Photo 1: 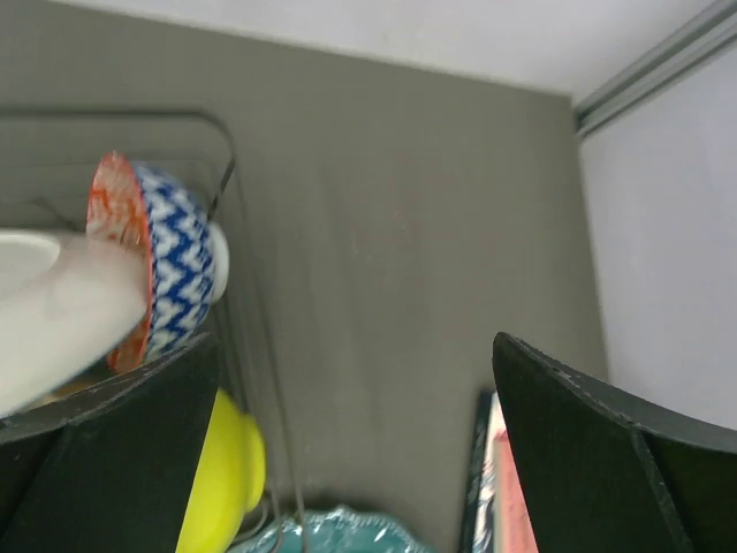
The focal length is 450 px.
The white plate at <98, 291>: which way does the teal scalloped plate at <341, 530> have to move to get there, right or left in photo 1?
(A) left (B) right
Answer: A
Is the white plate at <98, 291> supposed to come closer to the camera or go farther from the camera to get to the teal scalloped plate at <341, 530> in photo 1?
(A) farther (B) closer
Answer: A
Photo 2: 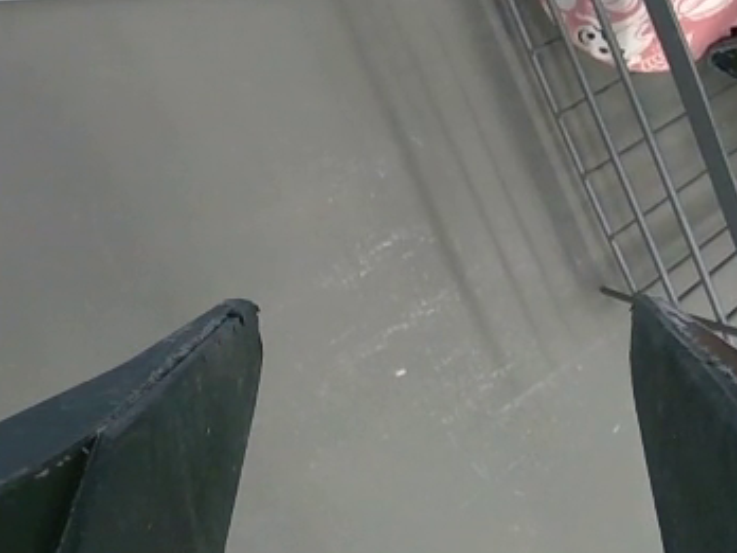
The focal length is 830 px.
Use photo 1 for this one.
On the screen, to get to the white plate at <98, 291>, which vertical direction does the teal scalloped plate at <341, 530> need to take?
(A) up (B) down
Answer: A
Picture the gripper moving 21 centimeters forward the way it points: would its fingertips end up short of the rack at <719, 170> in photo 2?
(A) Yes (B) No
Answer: B
